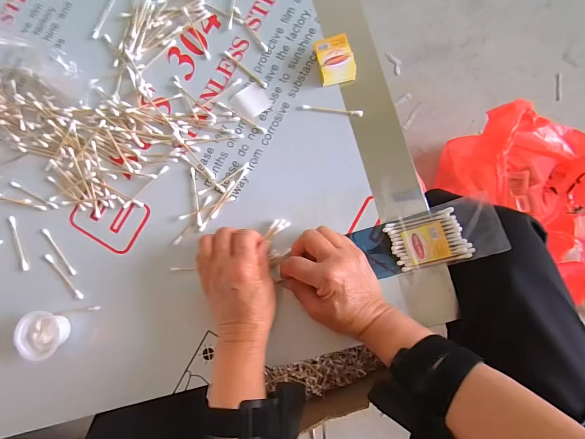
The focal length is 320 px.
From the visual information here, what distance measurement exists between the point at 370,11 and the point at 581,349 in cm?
90.5

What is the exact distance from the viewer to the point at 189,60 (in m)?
0.418

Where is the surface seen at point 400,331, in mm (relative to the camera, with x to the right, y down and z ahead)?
(102, 105, 303)

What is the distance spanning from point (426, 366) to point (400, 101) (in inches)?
28.96

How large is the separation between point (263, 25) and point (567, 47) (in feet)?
2.890

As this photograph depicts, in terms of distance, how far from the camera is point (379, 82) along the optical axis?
0.391m

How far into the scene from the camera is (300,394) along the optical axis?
336mm

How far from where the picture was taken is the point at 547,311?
11.93 inches

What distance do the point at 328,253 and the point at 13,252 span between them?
0.396 metres

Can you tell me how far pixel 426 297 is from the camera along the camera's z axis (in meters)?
0.365

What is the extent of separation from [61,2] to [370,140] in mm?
455

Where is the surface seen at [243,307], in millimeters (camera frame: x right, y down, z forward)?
(-48, 87, 319)

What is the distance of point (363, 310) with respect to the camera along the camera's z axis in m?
0.322

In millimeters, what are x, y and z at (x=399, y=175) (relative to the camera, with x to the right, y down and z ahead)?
(126, -52, 379)

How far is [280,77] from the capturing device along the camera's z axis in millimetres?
406

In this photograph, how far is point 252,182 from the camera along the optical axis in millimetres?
399

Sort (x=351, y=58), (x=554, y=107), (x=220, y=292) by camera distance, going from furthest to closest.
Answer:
(x=554, y=107) > (x=351, y=58) > (x=220, y=292)

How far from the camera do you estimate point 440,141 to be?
833 millimetres

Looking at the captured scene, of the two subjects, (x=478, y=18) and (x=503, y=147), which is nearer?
(x=503, y=147)

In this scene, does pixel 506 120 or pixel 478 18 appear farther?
pixel 478 18

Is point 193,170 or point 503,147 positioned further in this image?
point 503,147

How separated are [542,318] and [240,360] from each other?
28.9 centimetres

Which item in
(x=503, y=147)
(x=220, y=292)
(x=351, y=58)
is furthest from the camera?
(x=503, y=147)
